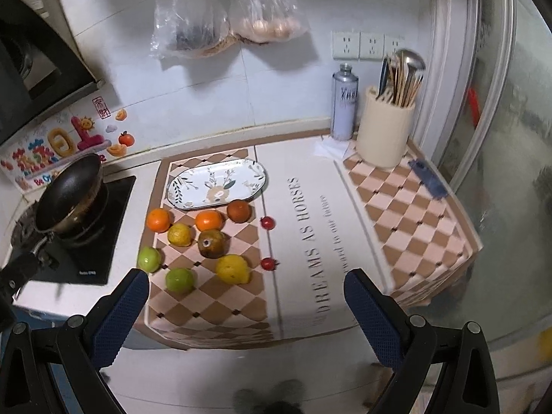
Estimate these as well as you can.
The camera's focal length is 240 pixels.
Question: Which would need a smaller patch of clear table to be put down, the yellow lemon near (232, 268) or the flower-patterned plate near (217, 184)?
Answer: The yellow lemon.

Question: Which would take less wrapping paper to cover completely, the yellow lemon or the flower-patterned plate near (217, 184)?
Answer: The yellow lemon.

